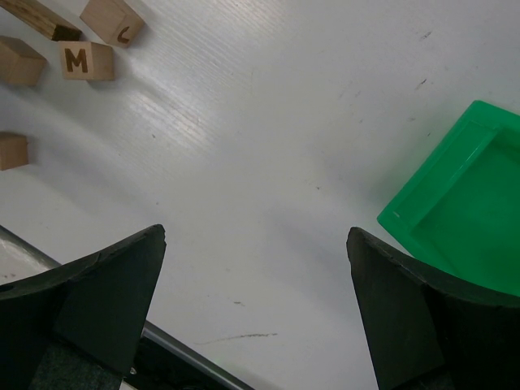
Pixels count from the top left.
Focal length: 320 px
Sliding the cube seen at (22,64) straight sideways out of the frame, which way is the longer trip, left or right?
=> right
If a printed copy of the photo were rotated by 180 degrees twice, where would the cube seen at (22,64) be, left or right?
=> left
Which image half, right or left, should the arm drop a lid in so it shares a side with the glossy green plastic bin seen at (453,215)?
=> right
